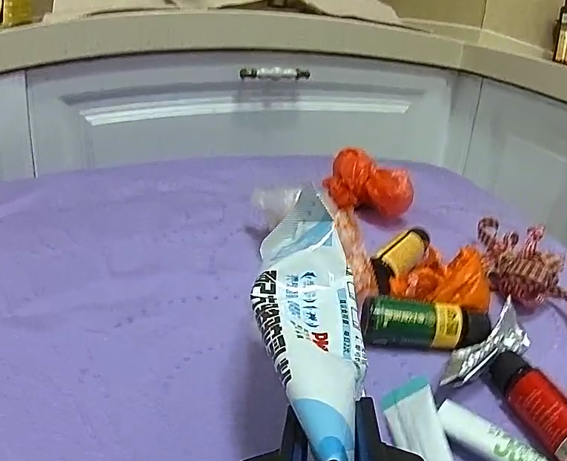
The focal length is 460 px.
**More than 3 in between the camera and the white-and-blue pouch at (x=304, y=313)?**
yes

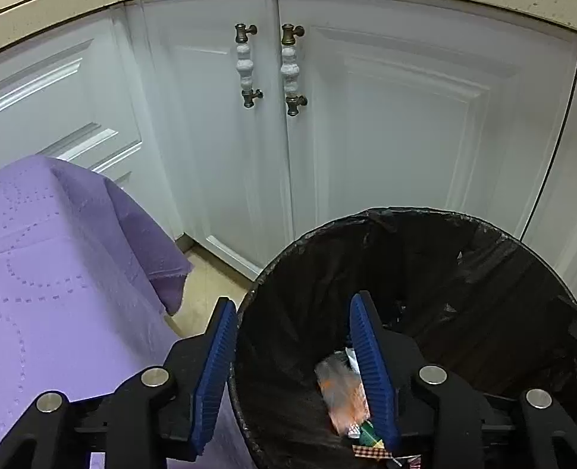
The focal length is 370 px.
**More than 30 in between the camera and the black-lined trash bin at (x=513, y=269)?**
no

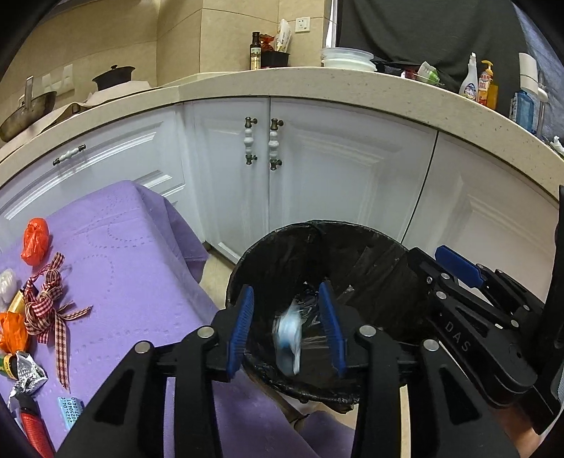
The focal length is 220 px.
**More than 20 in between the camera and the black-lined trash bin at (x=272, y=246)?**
no

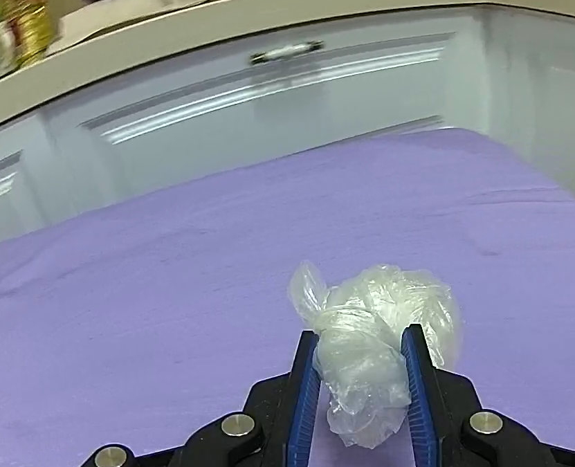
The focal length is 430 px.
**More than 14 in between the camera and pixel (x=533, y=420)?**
no

